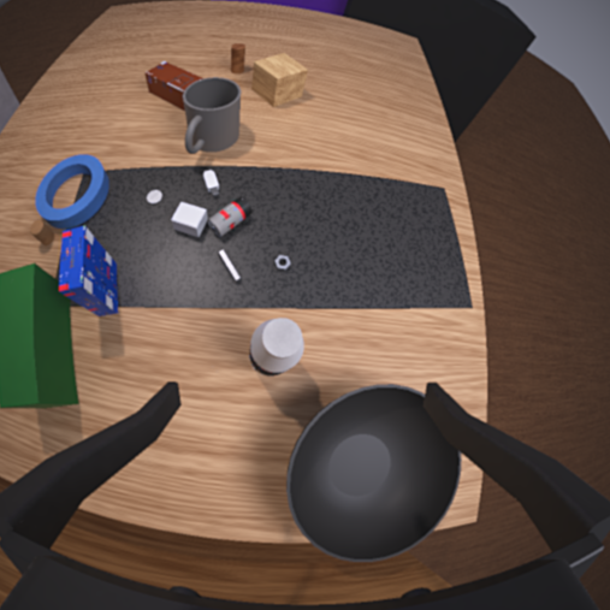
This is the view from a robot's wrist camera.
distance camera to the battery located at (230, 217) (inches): 14.3
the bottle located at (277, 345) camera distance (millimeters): 239
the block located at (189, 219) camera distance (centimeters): 35.2
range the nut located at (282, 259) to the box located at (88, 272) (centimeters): 21.7
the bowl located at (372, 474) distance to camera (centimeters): 33.3
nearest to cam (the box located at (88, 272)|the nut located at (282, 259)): box
